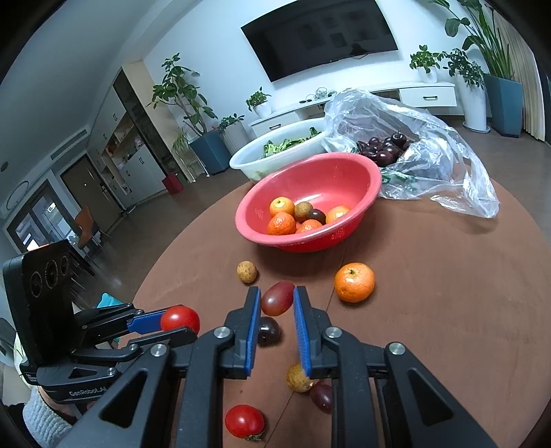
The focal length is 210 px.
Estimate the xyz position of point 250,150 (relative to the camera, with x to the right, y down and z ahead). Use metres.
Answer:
(-0.062, -0.215, 0.482)

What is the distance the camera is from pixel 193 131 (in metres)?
2.329

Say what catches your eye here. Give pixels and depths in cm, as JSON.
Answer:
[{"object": "small dark-red fruit", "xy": [322, 398], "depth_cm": 11.8}, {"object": "tan round fruit", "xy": [247, 271], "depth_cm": 25.1}, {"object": "dark purple fruit", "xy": [269, 332], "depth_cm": 17.7}, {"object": "loose orange mandarin", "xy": [355, 282], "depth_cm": 17.0}, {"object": "red plastic colander bowl", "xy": [358, 179], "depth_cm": 26.7}, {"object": "small oval dark-red tomato", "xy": [277, 298], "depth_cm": 12.3}]

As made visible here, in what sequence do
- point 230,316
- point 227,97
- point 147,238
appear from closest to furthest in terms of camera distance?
point 230,316 < point 227,97 < point 147,238

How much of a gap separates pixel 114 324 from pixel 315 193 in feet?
1.065

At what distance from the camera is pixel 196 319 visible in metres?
0.152

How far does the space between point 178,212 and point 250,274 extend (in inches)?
91.79

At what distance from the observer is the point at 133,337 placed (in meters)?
0.266

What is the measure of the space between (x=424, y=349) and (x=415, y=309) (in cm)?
4.0

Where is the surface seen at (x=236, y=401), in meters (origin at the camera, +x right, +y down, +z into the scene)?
(-0.037, 0.150, 0.150)

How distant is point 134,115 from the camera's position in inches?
91.41

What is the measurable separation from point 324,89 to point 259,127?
799mm

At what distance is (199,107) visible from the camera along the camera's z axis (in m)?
2.071

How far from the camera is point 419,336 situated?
0.428ft

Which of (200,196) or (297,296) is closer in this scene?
(297,296)

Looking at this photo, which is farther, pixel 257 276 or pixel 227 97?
pixel 227 97

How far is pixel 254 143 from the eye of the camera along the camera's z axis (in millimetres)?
486

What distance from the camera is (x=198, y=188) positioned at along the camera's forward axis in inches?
100.06
